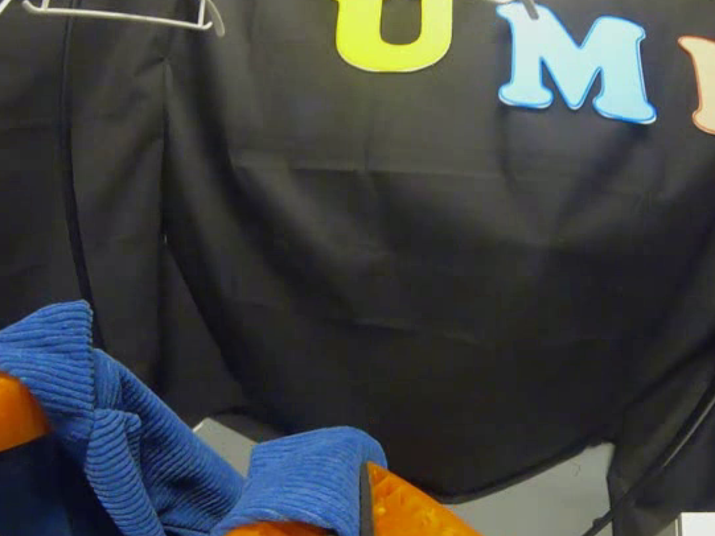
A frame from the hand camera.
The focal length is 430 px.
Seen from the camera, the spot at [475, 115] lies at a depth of 88.0 cm.
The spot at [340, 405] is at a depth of 107.8 cm.
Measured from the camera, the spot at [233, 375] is 115.7 cm away.
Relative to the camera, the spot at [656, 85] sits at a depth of 74.7 cm.
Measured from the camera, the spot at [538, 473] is 112.7 cm away.
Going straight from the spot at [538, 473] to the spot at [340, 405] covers 71.4 cm.
